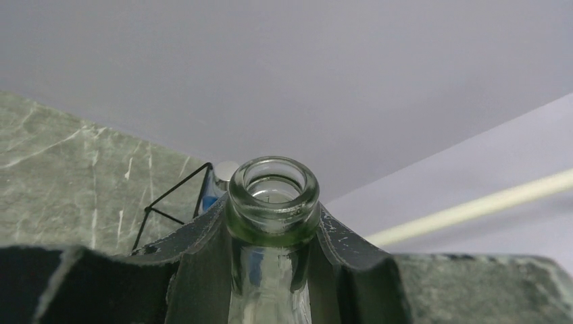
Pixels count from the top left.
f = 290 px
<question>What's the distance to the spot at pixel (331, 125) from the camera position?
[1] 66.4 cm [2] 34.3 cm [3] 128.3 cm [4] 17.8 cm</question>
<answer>[1] 66.4 cm</answer>
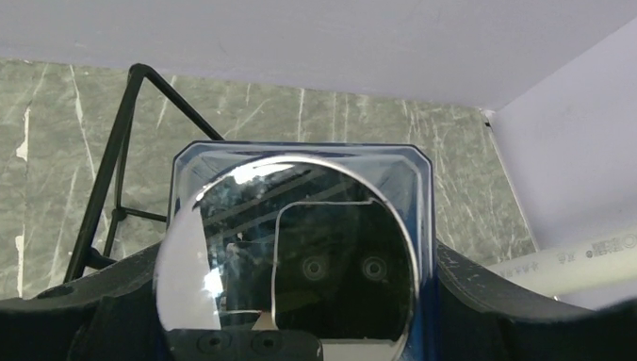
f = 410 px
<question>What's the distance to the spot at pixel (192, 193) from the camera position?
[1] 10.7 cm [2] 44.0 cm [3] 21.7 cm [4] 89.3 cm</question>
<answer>[1] 10.7 cm</answer>
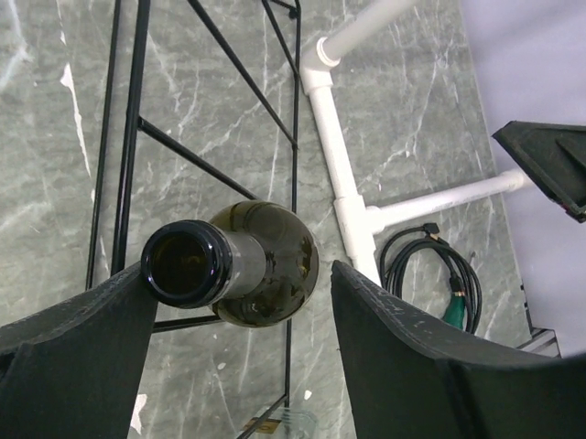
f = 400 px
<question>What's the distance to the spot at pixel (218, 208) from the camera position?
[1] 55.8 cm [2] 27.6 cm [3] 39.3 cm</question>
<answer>[3] 39.3 cm</answer>
